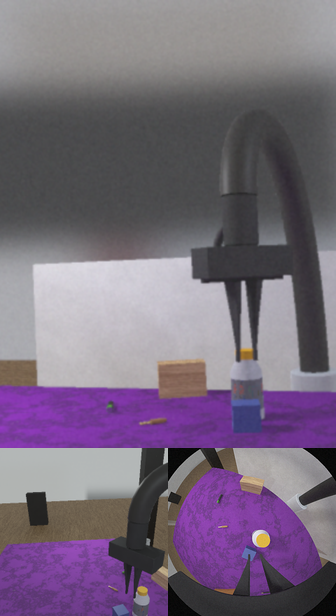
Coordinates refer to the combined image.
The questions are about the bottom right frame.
<question>Along the approach vector, what's the offset from the TCP to the pencil seen at column 265, row 592?</question>
<answer>0.089 meters</answer>
<question>What forward advance puts the fingertips level with the plug seen at column 223, row 526?</question>
<answer>0.083 meters</answer>
<question>Is 0.11 meters more than the distance from the fingertips to the battery seen at column 219, row 498? (Y/N)</question>
<answer>N</answer>
<question>How far does the hand have to reach forward to get level with the block seen at column 249, row 551?</question>
<answer>0.053 meters</answer>
<question>how much sideways and how much vertical for the gripper to target the pencil seen at column 265, row 592</question>
<answer>Right: 0.082 meters, then down: 0.320 meters</answer>
<question>Which direction and how far sideways to align the fingertips with the block seen at column 249, row 551?</question>
<answer>Left: 0.015 meters</answer>
